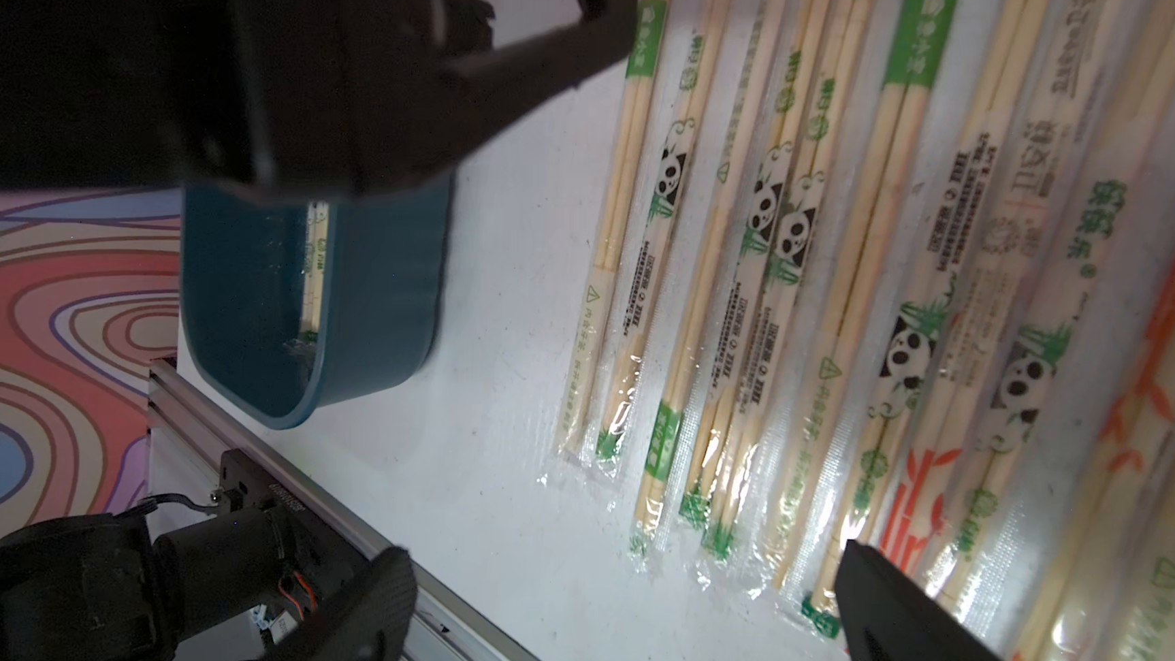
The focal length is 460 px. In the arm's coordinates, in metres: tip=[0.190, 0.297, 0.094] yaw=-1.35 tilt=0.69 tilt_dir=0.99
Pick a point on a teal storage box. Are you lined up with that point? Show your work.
Teal storage box: pixel (242, 242)
Where the gripper would land if lowered vertically: (750, 467)
Error right in the image ≈ -0.313 m
Error up in the image ≈ 0.093 m
Image right, in the arm's axes = (cos(yaw), sin(yaw)) = (cos(-1.35), sin(-1.35)) = (0.219, -0.976)
Image up, in the arm's axes = (-sin(yaw), cos(yaw)) = (0.976, 0.219)
Move = error right × image right + error up × image up = -0.313 × (0.219, -0.976) + 0.093 × (0.976, 0.219) = (0.022, 0.326) m
Goal = tip + move = (0.190, 0.297) + (0.022, 0.326) = (0.212, 0.623) m
Length of the move = √(0.022² + 0.326²) = 0.327 m
Lined up (within 0.02 m)? 0.327 ≥ 0.02, so no
